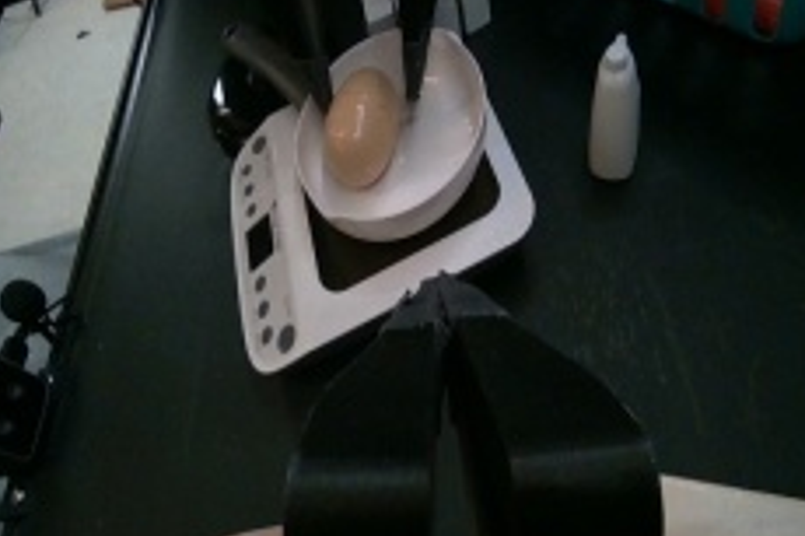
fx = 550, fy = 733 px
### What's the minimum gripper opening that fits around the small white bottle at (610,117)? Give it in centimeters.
Just about 2.4 cm.

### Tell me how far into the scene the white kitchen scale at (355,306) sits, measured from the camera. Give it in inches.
It's roughly 11.6 in from the lens.

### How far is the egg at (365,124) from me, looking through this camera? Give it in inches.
Roughly 11.9 in from the viewpoint.

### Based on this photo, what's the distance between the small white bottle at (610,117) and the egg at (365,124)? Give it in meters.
Looks like 0.135 m.

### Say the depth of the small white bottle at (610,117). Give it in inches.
11.9 in, roughly.

